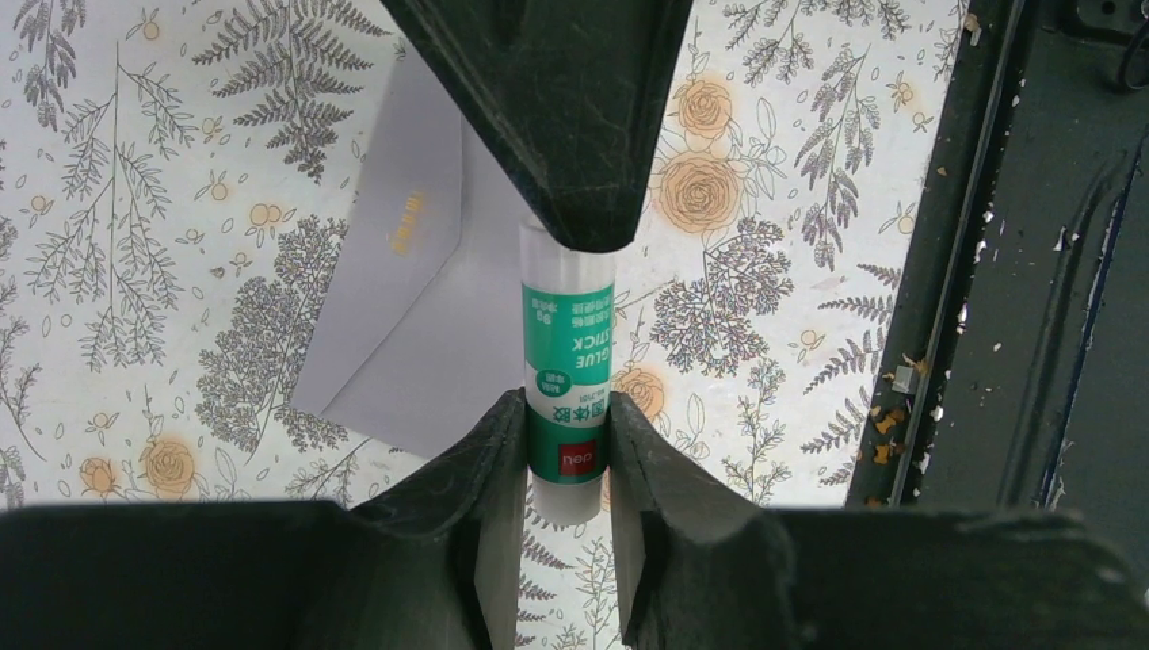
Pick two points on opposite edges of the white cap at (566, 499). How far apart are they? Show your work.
Physical size ≈ 1.5 cm
Edges: (534, 498), (599, 501)
Size in pixels = √((599 - 534)² + (501 - 498)²) = 65 px
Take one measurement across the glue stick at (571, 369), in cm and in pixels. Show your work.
Physical size ≈ 1.9 cm
Edges: (525, 369), (610, 369)
Size in pixels = 610 - 525 = 85 px
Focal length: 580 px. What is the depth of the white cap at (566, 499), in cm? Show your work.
Depth = focal length · physical size / size in pixels = 580 · 1.5 / 65 = 13.4 cm
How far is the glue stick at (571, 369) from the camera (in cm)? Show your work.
Depth = focal length · physical size / size in pixels = 580 · 1.9 / 85 = 13.0 cm
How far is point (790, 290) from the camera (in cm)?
28.9
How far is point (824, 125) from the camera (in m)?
0.285
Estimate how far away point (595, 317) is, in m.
0.125
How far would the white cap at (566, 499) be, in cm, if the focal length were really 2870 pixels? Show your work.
Depth = focal length · physical size / size in pixels = 2870 · 1.5 / 65 = 66.2 cm
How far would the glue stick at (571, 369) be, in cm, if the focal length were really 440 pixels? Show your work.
Depth = focal length · physical size / size in pixels = 440 · 1.9 / 85 = 9.8 cm
